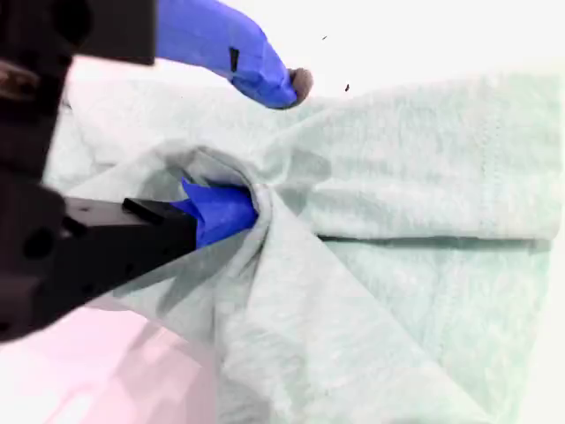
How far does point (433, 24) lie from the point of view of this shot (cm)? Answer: roughly 18.7 cm
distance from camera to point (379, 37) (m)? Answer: roughly 0.197 m
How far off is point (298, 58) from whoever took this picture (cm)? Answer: roughly 21.3 cm
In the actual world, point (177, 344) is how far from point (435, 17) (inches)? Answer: roughly 8.2 in
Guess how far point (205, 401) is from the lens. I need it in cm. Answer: roughly 15.6 cm
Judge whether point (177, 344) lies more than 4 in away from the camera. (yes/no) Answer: yes
